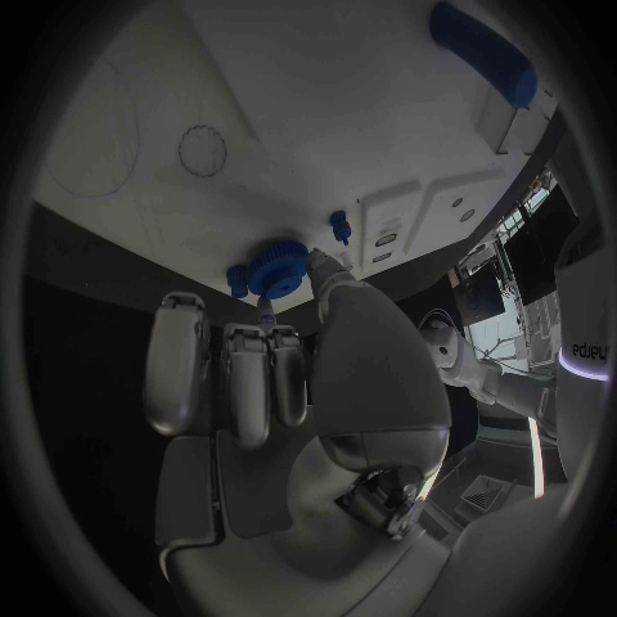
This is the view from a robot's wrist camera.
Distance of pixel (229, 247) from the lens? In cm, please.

12.5

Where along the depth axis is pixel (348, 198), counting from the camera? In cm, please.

11.6

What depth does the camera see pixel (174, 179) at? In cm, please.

6.4

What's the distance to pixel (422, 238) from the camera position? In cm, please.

18.4

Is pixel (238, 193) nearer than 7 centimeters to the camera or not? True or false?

False

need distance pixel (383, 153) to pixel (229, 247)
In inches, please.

4.8

